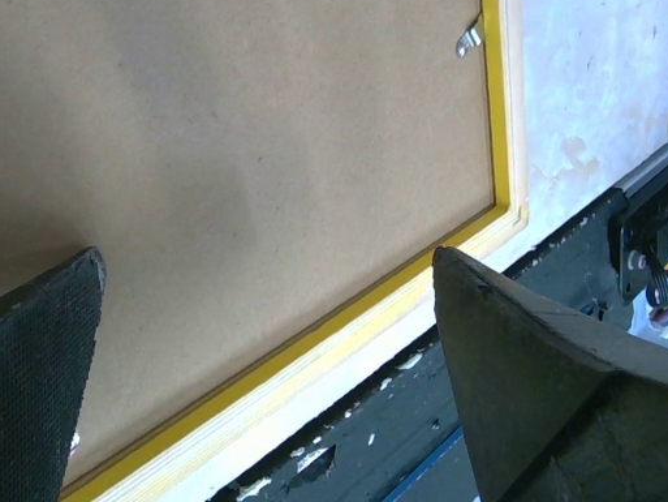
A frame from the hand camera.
Do we move right or left to line up with the brown backing board near (98, 72)? left
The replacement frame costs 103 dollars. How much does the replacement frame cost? The replacement frame costs 103 dollars.
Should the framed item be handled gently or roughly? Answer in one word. Gently
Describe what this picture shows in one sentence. A close-up of the back of a yellow-edged frame with a brown board and a small metal clip, seen between two dark gripper fingers, with a worn dark surface with chipped paint next to it.
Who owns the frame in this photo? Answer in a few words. Can't tell from the photo.
